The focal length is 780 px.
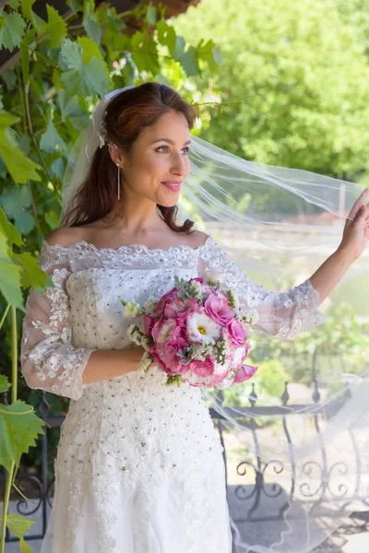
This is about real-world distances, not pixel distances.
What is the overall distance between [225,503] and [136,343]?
0.68 m

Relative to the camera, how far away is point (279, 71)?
63.4ft

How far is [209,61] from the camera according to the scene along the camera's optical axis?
334cm

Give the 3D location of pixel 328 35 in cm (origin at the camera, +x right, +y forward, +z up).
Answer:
(346, 1864, 578)

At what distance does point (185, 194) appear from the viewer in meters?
2.86

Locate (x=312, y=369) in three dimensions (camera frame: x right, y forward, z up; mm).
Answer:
(472, 2871, -342)

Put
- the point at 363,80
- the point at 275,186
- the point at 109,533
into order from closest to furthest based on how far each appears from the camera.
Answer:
1. the point at 109,533
2. the point at 275,186
3. the point at 363,80

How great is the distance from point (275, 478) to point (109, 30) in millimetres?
2130

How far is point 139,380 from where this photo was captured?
233 centimetres

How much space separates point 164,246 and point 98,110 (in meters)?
0.51

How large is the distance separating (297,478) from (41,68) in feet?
7.06

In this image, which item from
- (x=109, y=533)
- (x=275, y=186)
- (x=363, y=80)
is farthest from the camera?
(x=363, y=80)

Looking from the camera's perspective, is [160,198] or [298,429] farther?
[298,429]

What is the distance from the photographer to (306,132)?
1909 centimetres

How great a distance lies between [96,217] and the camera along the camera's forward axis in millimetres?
2609

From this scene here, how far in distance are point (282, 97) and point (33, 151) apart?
1609 cm

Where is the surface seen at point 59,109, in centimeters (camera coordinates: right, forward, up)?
(-55, 344, 74)

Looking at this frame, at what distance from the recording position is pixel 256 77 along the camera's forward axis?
19.3 meters

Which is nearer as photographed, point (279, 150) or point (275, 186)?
point (275, 186)

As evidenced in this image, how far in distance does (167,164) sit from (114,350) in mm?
587

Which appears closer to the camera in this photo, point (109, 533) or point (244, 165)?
point (109, 533)

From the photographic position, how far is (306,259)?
2848mm

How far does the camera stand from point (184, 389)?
93.7 inches
